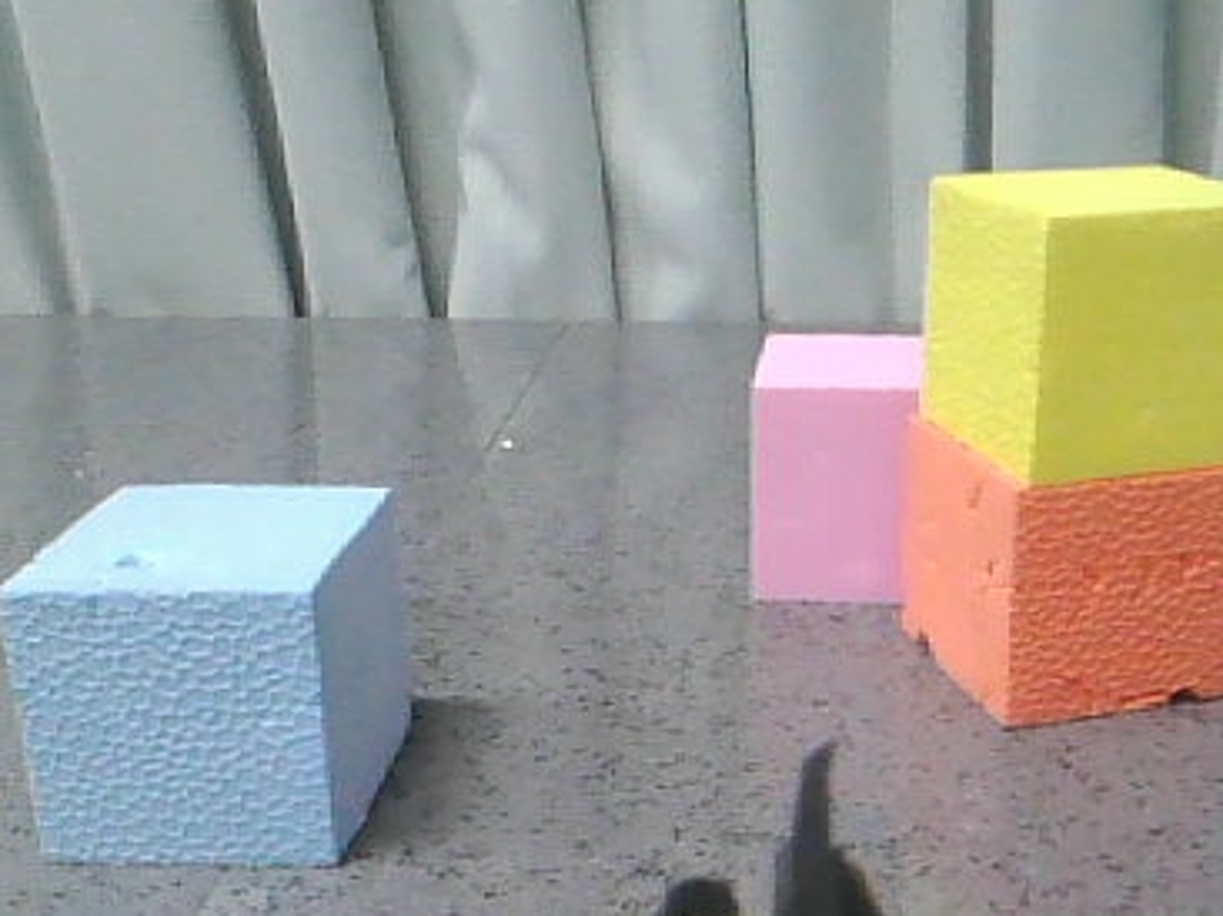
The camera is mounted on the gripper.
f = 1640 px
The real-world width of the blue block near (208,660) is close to 8.4cm.
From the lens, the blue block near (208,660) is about 31.3cm away.
